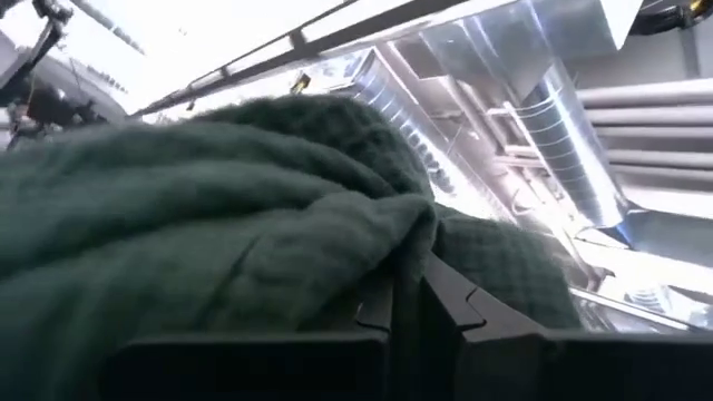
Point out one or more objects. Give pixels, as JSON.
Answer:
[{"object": "green garment", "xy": [384, 262]}]

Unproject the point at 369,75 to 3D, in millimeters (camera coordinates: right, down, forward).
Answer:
(121, -1087, 3128)

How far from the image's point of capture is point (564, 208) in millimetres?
2952

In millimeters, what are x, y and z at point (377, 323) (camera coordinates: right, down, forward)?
(4, 20, 60)

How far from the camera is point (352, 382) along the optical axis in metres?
0.034

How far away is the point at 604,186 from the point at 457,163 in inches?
46.14

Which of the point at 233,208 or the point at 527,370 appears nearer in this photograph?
the point at 527,370

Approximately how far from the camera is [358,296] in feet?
0.227

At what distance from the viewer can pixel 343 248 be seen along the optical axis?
7.2cm

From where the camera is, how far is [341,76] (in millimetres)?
3255

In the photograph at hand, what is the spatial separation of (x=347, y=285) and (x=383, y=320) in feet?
0.042

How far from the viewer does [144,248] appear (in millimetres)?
73

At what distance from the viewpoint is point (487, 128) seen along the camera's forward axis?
289.1 centimetres

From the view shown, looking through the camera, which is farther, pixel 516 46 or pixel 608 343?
pixel 516 46

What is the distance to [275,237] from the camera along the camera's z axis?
0.073 m

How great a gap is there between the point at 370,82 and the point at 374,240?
3240 mm

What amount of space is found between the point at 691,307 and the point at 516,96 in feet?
6.581
